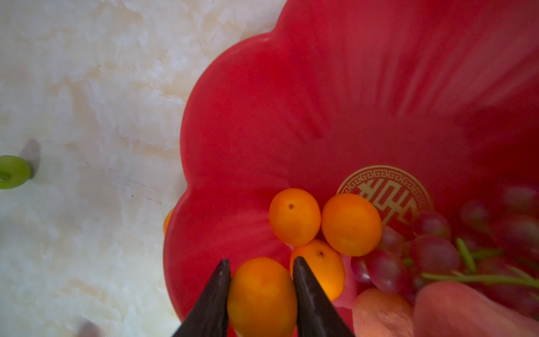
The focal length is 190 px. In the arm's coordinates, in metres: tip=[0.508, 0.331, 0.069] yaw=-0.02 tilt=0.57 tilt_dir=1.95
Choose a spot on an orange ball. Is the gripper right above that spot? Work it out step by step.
Orange ball: pixel (294, 208)
Where the gripper would land: (260, 268)
Offset right in the picture ≈ 0.017 m
Offset up in the picture ≈ 0.024 m
Picture right, in the arm's axes = (cos(yaw), sin(yaw)) = (cos(-0.02), sin(-0.02)) = (1.000, -0.020)
Picture up, in the arm's axes = (-sin(yaw), cos(yaw)) = (0.020, 1.000)
Move = offset right × picture right + offset up × picture up = 0.017 × (1.000, -0.020) + 0.024 × (0.020, 1.000) = (0.017, 0.024) m
Target = tip + move = (0.508, 0.331) + (0.017, 0.024) = (0.525, 0.355) m
Distance to move = √(0.017² + 0.024²) = 0.029 m
Lined up (within 0.02 m)? 0.029 ≥ 0.02, so no
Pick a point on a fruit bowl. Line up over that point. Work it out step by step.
Fruit bowl: pixel (380, 101)
Where the gripper would land: (260, 268)
Offset right in the picture ≈ 0.068 m
Offset up in the picture ≈ 0.085 m
Picture right, in the arm's axes = (cos(yaw), sin(yaw)) = (cos(-0.02), sin(-0.02)) = (1.000, -0.020)
Picture up, in the arm's axes = (-sin(yaw), cos(yaw)) = (0.020, 1.000)
Move = offset right × picture right + offset up × picture up = 0.068 × (1.000, -0.020) + 0.085 × (0.020, 1.000) = (0.070, 0.084) m
Target = tip + move = (0.508, 0.331) + (0.070, 0.084) = (0.578, 0.415) m
Distance to move = √(0.070² + 0.084²) = 0.109 m
Lined up before moving (within 0.02 m)? 0.109 ≥ 0.02, so no
